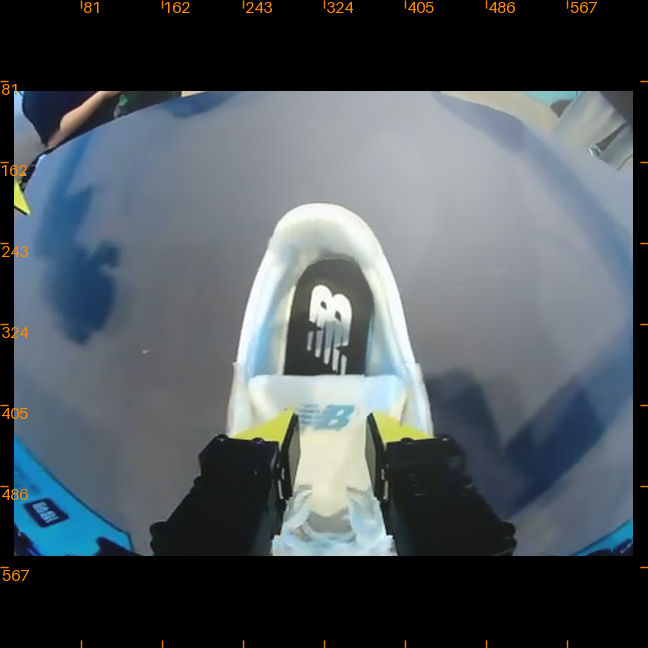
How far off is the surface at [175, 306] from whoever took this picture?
Approximately 244 mm
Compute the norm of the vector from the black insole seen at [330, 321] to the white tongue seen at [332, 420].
Approximately 85 mm
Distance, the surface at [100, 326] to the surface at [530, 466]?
Approximately 484 mm
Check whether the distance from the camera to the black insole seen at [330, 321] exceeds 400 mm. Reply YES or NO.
NO
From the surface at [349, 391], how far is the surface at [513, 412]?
Approximately 193 mm
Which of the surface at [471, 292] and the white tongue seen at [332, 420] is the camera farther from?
The surface at [471, 292]
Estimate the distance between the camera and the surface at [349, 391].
Approximately 118 mm
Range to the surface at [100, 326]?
Approximately 248 mm
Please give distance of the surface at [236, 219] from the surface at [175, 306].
Approximately 104 mm
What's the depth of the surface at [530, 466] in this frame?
Approximately 192 mm
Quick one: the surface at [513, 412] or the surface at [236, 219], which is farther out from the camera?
The surface at [236, 219]
